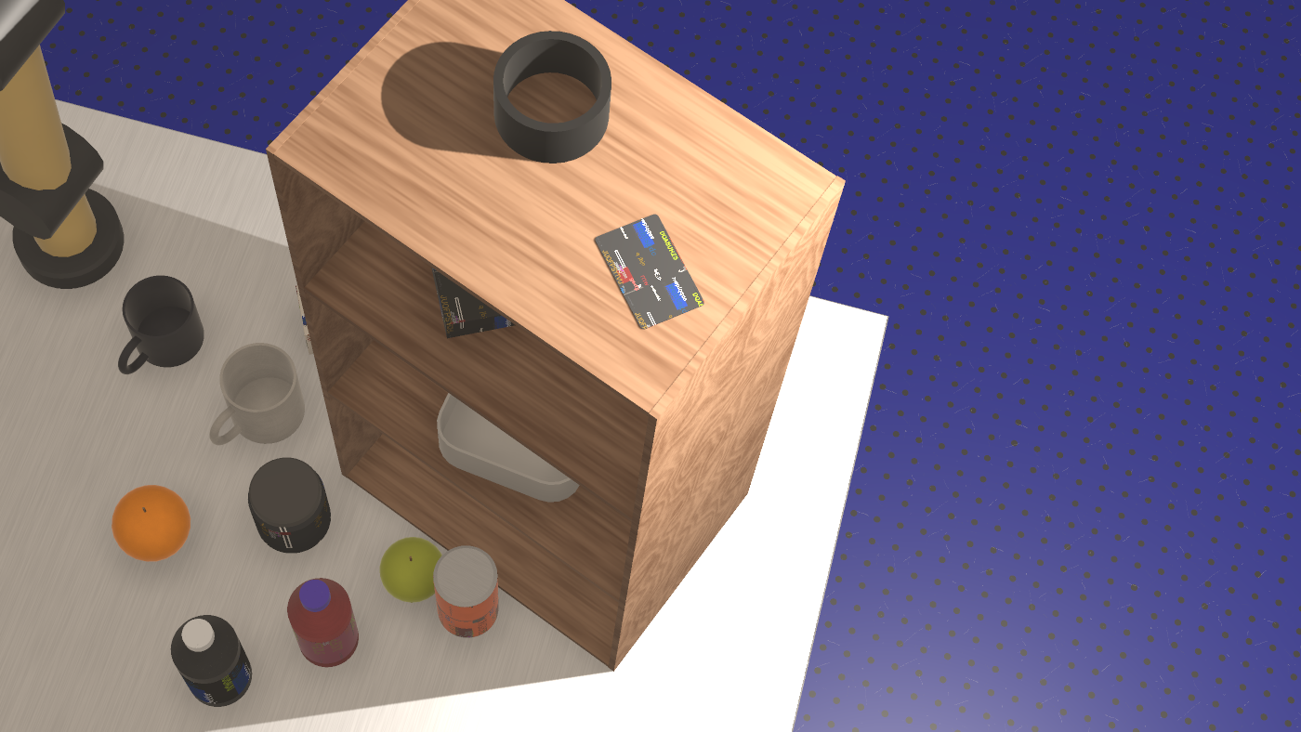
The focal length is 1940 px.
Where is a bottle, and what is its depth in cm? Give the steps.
Position in the image: (323, 621)
Edges: (293, 632), (352, 612)
Apparent size = √((352 − 293)² + (632 − 612)²) = 62 px
Actual size ≈ 6.2 cm
Distance from the camera = focal length × actual size ÷ apparent size = 1940 × 6.2 ÷ 62 = 194.0 cm
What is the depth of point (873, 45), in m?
3.284
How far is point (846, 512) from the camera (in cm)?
293.8
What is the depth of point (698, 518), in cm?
194.8
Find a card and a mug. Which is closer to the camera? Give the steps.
Card: at (650, 271), depth ≈ 148.4 cm
Mug: at (161, 324), depth ≈ 221.3 cm
Comparison: 148.4 < 221.3
Closer to the camera: card
